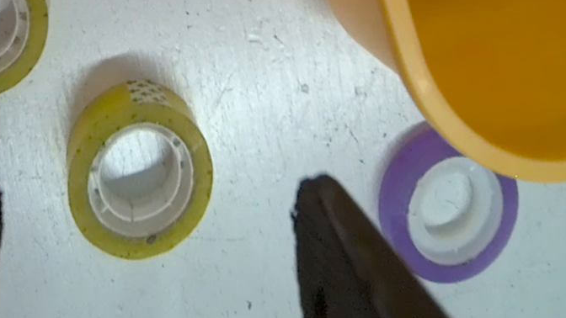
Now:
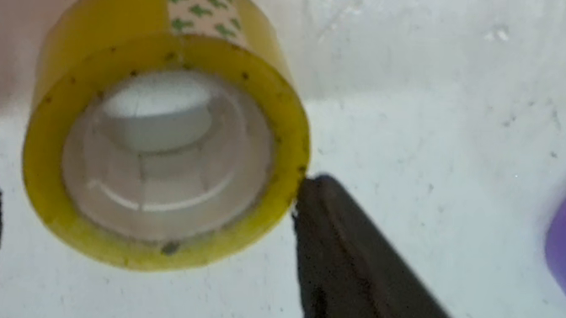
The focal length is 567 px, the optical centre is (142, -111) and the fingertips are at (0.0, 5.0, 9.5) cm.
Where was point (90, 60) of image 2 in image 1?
[96, 124]
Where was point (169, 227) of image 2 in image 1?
[149, 227]
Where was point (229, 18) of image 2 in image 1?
[160, 95]
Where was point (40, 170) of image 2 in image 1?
[77, 200]
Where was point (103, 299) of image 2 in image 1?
[120, 284]
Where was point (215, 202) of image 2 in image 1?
[171, 207]
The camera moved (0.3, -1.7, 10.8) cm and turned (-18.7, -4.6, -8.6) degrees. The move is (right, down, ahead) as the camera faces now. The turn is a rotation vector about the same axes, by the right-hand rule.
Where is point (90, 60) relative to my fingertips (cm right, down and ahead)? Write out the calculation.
Same point in image 1: (96, 124)
Lens distortion: small, but non-square pixels can throw off triangulation
Estimated depth ≈ 8.5 cm
Right of the camera ≈ -0.8 cm
Down from the camera ≈ 2.4 cm
From the fingertips = (right, down, depth) - fingertips = (-0.8, 2.4, 8.5) - (0.0, 5.0, 9.5) = (-0.8, -2.6, -1.0) cm
Between the fingers? no
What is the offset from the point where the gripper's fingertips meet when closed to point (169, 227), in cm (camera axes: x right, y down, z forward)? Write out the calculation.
Same point in image 1: (149, 227)
Lens distortion: small
Corrected for the turn = (149, 227) rotated by (18.7, 4.6, 8.6) degrees = (160, 12)
Disparity in y = 12 - 227 = -215 px
Pixels from centre = 12 - (-111) = 123 px
Depth = (focal length · move down - pixels from centre · move ahead) / disparity = (567 · (-1.7) - 123 · 10.8) / (-215) = (-963.9 - 1328.4) / (-215) = -2292.3 / (-215) = 10.7 cm
Right of the camera ≈ 0.5 cm
Down from the camera ≈ 6.0 cm
From the fingertips = (right, down, depth) - fingertips = (0.5, 6.0, 10.7) - (0.0, 5.0, 9.5) = (0.5, 1.0, 1.2) cm
Between the fingers? maybe
